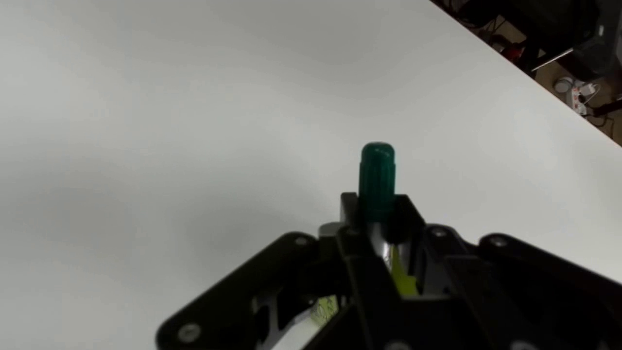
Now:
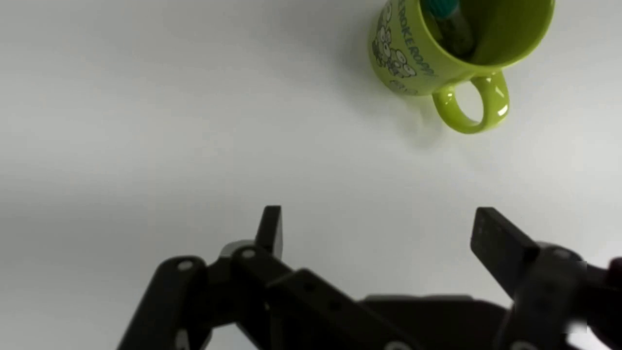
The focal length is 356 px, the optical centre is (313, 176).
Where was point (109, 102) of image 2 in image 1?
[36, 274]
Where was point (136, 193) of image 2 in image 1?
out of view
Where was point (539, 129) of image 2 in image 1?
out of view
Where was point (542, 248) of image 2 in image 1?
on the gripper
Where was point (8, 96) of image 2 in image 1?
out of view
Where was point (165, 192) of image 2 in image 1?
out of view
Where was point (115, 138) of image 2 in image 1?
[27, 313]
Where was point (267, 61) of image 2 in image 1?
[210, 260]
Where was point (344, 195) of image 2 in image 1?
out of view
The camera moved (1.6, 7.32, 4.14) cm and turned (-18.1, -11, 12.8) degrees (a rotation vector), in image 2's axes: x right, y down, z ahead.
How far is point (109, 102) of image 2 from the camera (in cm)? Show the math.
Same point in image 1: (36, 274)
Lens distortion: small
Without the rotation = (36, 274) rotated by (18.1, 11, -12.8) degrees = (155, 198)
Disparity in y = 198 − 102 = 96 px
Pixels from centre = 198 − 176 = 22 px
Depth = (focal length × move down − pixels from centre × move ahead) / disparity = (356 × 7.32 − 22 × 4.14) / 96 = (2605.92 − 91.08) / 96 = 2514.84 / 96 = 26.2 cm
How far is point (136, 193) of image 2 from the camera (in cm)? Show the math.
Same point in image 1: out of view, so can't triangulate
Depth ≈ 27.1 cm
